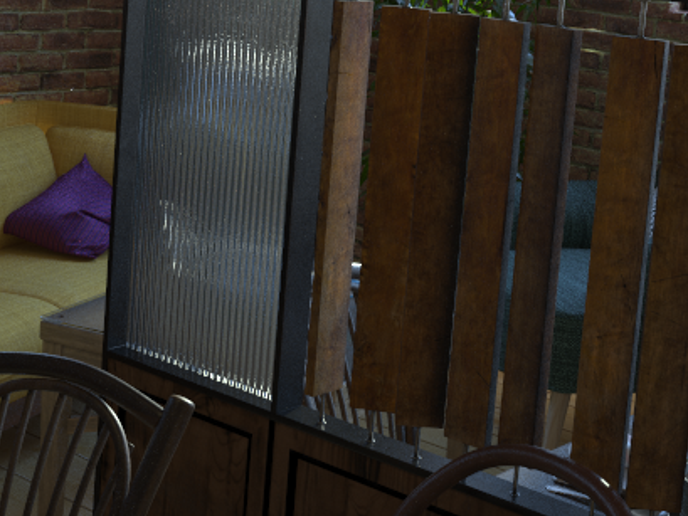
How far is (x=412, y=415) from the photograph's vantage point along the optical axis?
1.82m

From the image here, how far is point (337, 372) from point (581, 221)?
2.76 meters

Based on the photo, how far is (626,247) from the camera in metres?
1.60

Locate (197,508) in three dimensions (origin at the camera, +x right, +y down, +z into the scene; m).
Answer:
(-0.20, 0.34, 2.08)

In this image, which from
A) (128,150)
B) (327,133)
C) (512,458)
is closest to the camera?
(512,458)

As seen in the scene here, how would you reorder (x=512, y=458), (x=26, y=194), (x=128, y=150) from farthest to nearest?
(x=26, y=194), (x=128, y=150), (x=512, y=458)

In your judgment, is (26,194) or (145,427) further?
(26,194)

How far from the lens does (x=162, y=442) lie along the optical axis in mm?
1743

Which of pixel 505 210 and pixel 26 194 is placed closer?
pixel 505 210

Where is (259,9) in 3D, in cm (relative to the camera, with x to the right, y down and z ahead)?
(-11, -33, 192)

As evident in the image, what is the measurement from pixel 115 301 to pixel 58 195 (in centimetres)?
243

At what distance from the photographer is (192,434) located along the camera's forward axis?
207 centimetres

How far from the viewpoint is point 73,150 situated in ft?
15.6

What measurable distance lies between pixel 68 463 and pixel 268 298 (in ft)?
1.12

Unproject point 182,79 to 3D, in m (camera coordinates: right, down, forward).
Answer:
(-0.22, -0.25, 2.03)

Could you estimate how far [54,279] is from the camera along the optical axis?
4.15 meters

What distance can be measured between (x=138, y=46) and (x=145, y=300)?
362mm

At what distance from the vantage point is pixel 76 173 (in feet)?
15.2

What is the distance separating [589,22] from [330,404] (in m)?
2.97

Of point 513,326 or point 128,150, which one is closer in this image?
point 513,326

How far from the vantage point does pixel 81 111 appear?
4865 millimetres

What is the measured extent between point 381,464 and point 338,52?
0.51 m

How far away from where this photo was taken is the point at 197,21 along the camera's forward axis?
78.5 inches
